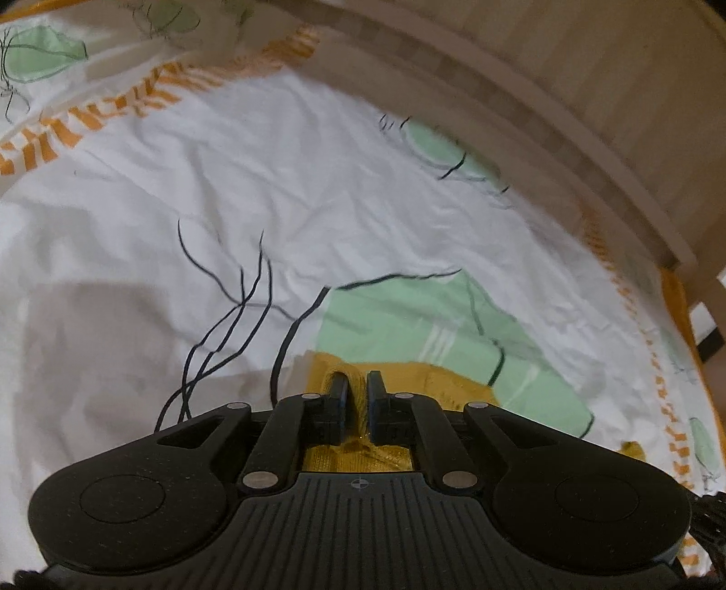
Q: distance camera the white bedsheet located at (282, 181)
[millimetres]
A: 280 millimetres
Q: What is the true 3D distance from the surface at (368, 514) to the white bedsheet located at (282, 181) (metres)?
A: 0.280 metres
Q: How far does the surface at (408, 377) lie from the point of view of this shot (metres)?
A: 0.199 metres
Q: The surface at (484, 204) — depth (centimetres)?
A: 44.3 centimetres
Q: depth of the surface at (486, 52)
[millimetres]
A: 657 millimetres
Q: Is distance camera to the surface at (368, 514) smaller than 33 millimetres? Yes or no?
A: no
